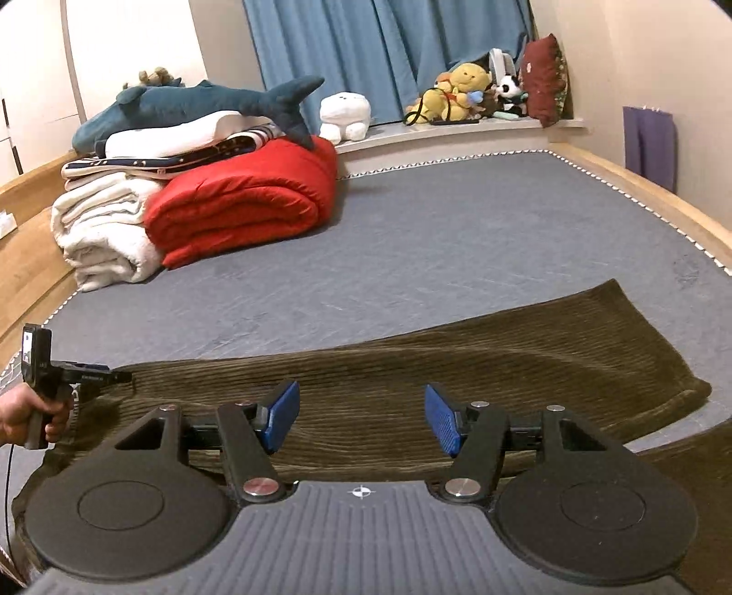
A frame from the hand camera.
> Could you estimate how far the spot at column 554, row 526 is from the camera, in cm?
Maybe 4.3 cm.
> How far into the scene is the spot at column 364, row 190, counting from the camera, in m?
1.097 m or so.
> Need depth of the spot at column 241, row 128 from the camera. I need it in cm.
About 89.8 cm.
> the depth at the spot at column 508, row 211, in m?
0.719 m, roughly.
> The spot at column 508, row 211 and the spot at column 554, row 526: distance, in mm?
Straight line: 786 mm.
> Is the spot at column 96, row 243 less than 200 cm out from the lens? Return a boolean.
True
